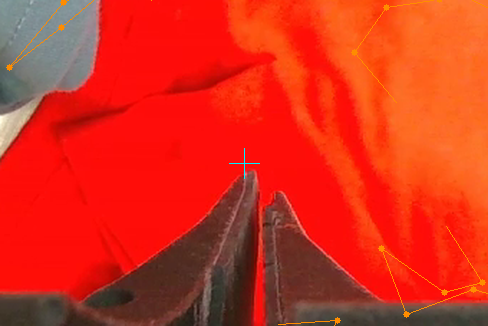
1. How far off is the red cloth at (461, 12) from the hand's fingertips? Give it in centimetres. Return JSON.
{"value_cm": 15.3}
